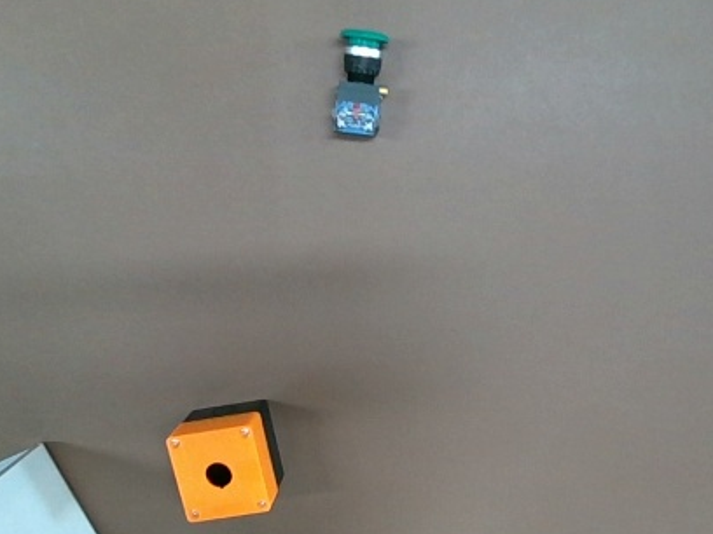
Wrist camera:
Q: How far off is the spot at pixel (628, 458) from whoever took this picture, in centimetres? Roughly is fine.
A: Approximately 59 centimetres
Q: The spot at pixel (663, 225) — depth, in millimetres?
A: Approximately 552 millimetres
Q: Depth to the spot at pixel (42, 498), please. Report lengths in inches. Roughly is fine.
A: Approximately 24 inches
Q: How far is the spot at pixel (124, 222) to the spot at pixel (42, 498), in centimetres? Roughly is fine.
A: Approximately 25 centimetres
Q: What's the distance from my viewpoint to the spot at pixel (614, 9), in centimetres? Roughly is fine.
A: Approximately 53 centimetres
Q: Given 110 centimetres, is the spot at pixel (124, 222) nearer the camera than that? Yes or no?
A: Yes
